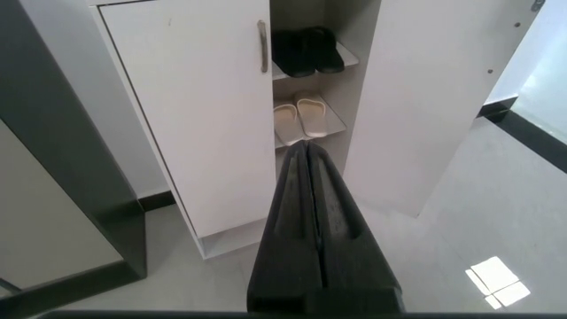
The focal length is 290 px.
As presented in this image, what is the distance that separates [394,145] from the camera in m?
0.74

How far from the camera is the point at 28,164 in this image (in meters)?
0.50

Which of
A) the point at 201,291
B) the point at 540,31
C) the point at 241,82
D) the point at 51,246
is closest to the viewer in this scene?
the point at 241,82

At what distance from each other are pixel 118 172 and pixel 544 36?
1727mm

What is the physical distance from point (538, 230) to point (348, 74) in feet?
2.94

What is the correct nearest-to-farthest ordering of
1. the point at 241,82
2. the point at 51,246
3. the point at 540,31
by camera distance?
the point at 241,82
the point at 51,246
the point at 540,31

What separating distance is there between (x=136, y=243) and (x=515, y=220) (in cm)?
127.5

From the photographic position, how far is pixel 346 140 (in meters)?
0.82

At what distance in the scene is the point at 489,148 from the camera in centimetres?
124.8

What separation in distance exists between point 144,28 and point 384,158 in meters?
0.62

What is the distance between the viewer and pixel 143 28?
16.43 inches

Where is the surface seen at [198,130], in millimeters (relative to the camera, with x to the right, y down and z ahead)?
(-164, -64, 575)

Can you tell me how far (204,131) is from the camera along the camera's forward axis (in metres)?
0.58

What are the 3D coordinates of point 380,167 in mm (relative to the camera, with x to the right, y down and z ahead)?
(274, 12, 813)

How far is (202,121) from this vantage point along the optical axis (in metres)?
0.56

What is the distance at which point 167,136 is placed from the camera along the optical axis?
1.832 ft

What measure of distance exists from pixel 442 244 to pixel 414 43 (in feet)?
2.29

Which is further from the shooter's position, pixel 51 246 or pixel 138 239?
pixel 138 239

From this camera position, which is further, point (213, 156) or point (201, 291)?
point (201, 291)

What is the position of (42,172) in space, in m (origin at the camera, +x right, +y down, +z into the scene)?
(-0.423, 0.016, 0.517)

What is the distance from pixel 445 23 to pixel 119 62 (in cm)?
54.7

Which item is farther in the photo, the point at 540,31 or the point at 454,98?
the point at 540,31

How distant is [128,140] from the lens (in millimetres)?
854
